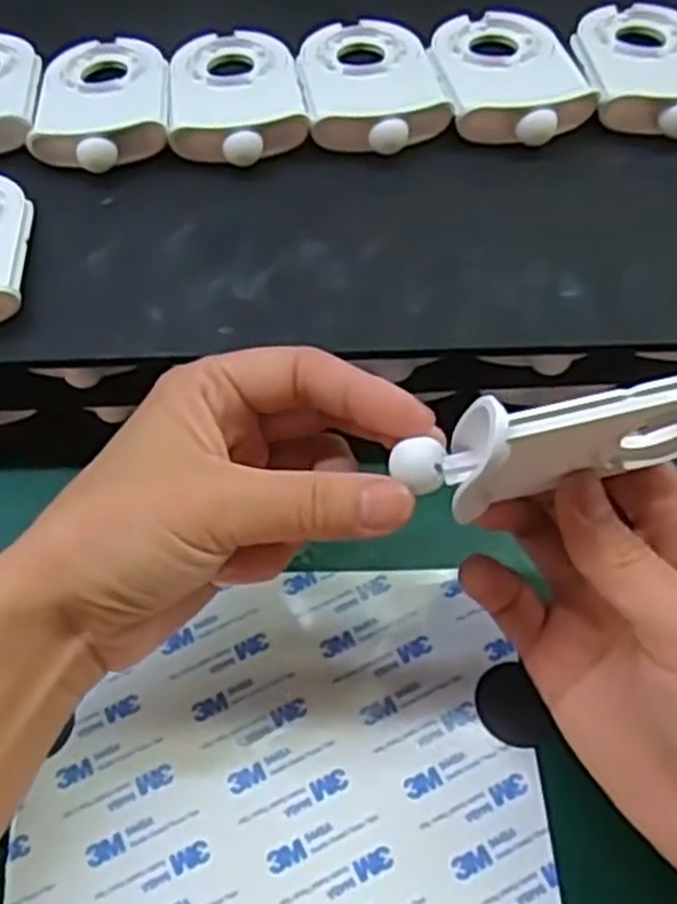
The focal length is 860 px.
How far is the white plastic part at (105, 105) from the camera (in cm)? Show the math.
Edges: (26, 135), (166, 135)
Actual span ≈ 6.3 cm
Apparent span = 166 - 26 = 140 px
Depth = focal length × actual span / apparent span = 860 × 6.3 / 140 = 38.7 cm
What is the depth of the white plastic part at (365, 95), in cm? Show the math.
Edges: (304, 100), (450, 101)
Actual span ≈ 6.2 cm
Apparent span = √((450 - 304)² + (101 - 100)²) = 146 px
Depth = focal length × actual span / apparent span = 860 × 6.2 / 146 = 36.5 cm
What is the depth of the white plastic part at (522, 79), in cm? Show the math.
Edges: (447, 91), (594, 91)
Actual span ≈ 6.3 cm
Apparent span = 594 - 447 = 147 px
Depth = focal length × actual span / apparent span = 860 × 6.3 / 147 = 36.9 cm
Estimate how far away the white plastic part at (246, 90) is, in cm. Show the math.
Edges: (168, 118), (308, 119)
Actual span ≈ 6.1 cm
Apparent span = √((308 - 168)² + (119 - 118)²) = 140 px
Depth = focal length × actual span / apparent span = 860 × 6.1 / 140 = 37.5 cm
